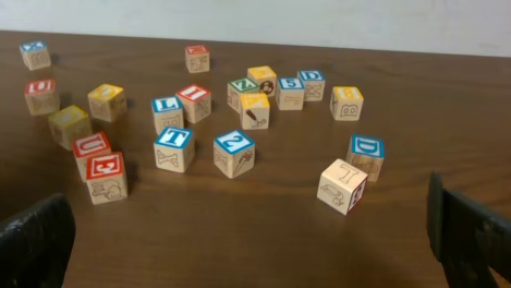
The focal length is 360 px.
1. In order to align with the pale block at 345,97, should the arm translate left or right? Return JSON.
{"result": "right"}
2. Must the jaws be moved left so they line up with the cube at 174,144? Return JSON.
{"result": true}
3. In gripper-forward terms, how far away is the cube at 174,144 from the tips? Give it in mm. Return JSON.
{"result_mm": 211}
